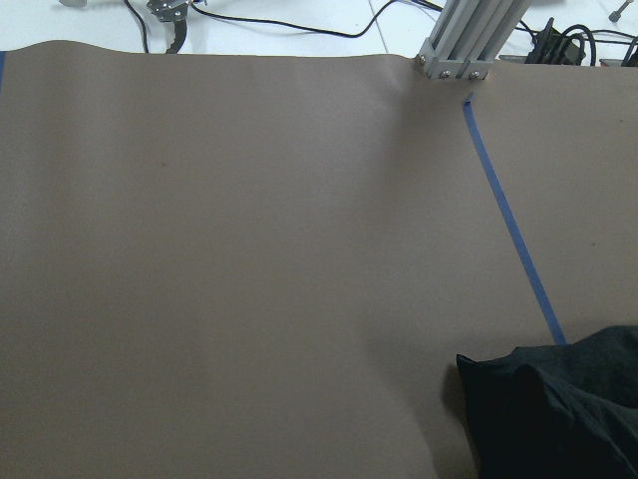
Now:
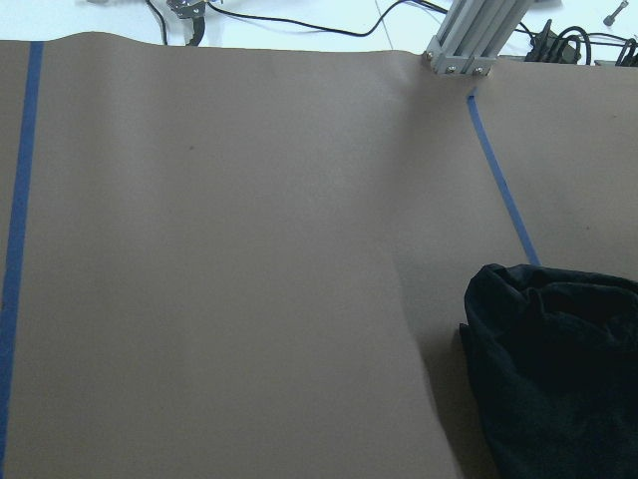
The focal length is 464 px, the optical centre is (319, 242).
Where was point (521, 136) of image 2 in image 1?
[521, 144]
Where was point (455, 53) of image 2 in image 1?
[449, 56]
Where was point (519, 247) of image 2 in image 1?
[520, 268]
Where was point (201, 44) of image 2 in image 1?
[182, 48]
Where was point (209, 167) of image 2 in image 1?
[183, 185]
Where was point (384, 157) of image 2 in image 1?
[373, 170]
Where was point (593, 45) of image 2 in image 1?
[598, 43]
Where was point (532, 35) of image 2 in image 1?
[533, 33]
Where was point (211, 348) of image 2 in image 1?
[180, 388]
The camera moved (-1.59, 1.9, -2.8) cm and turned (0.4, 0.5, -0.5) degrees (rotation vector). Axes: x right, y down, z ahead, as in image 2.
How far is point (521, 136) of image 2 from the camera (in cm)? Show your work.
Same point in image 1: (521, 144)
Lens distortion: small
Without the rotation = (521, 144) rotated by (-0.4, -0.5, 0.5) degrees = (517, 149)
Parallax in y = 149 - 136 = 13 px
Pixels from centre = 149 - 242 = -93 px
Depth = (focal length · move down - pixels from centre · move ahead) / parallax = (464 · 1.9 - (-93) · (-2.8)) / 13 = (881.6 - 260.4) / 13 = 621.2 / 13 = 47.8 cm
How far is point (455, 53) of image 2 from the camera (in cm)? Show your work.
Same point in image 1: (449, 56)
Lens distortion: small
Without the rotation = (449, 56) rotated by (-0.4, -0.5, 0.5) degrees = (446, 61)
Parallax in x = 446 - 455 = -9 px, too small to triangulate
Estimated depth ≈ 45.9 cm
